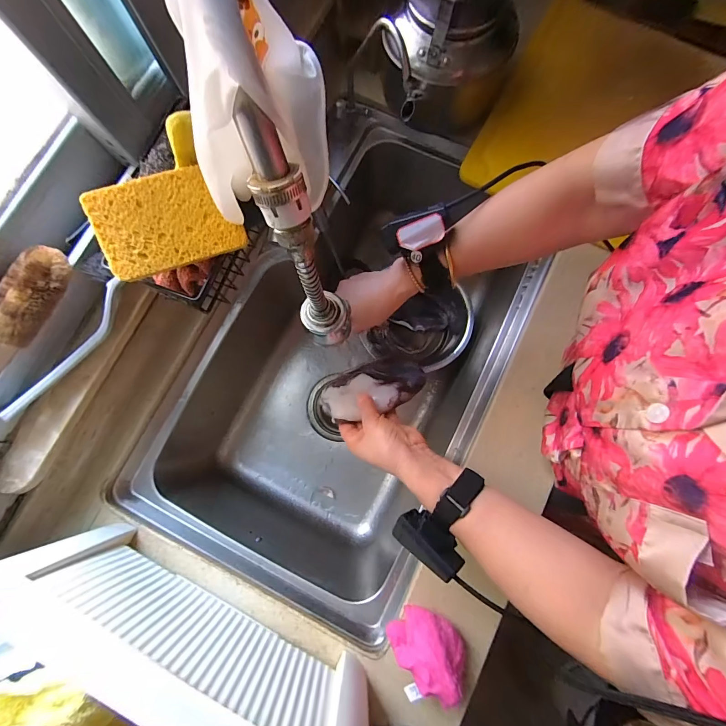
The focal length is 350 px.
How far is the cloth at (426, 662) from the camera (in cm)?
39.8
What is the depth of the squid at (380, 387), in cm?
44.5
